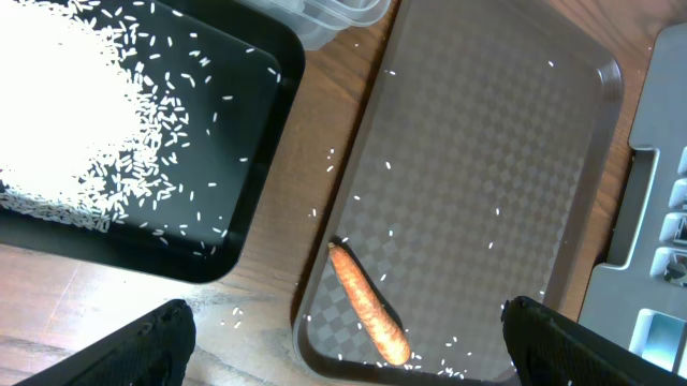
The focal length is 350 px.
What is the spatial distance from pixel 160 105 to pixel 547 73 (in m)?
0.381

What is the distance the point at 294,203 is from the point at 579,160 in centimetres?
33.6

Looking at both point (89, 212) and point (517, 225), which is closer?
point (89, 212)

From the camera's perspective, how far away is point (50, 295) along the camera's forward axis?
0.235 m

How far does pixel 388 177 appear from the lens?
31.7 cm

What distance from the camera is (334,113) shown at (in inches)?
11.71

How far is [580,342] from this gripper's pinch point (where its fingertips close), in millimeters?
55

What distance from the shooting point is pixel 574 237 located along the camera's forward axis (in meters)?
0.403

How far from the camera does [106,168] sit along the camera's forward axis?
239 mm

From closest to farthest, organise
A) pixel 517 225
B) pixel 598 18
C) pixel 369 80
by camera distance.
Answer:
1. pixel 369 80
2. pixel 517 225
3. pixel 598 18

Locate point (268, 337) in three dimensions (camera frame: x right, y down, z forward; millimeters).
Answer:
(-65, 121, 292)

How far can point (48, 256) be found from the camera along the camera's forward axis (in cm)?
23.3

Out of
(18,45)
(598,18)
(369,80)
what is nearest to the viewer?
(18,45)

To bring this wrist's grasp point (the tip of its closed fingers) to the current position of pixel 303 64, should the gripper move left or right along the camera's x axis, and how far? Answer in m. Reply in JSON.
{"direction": "left", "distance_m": 0.030}

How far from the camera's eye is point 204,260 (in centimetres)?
26.3

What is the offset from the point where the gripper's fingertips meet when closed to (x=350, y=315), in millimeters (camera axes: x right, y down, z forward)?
(5, 76, 219)

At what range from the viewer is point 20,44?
0.218 metres

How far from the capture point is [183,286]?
10.43 inches

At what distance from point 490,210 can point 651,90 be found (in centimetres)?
28.2

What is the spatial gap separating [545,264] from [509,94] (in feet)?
0.643

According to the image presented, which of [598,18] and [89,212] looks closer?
[89,212]

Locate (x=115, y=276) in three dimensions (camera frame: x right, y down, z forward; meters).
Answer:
(-0.166, 0.059, 0.248)

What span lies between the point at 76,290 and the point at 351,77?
0.859 feet

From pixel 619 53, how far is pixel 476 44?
22.1 centimetres

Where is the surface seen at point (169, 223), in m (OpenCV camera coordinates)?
(-0.130, 0.022, 0.256)

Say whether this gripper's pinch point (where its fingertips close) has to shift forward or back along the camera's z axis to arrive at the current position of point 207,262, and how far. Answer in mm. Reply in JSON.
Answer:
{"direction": "forward", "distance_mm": 167}

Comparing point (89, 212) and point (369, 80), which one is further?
point (369, 80)
